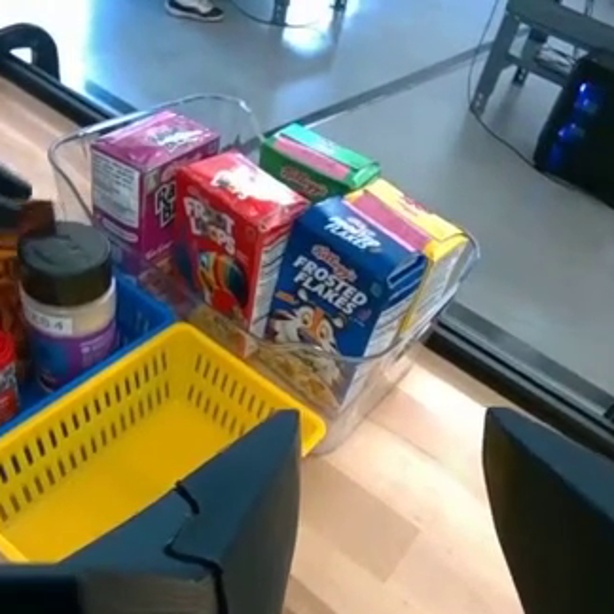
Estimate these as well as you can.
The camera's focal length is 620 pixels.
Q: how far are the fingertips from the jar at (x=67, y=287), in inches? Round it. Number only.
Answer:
10
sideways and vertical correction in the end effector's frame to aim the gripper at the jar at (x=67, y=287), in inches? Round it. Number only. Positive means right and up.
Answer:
[-6, -1]
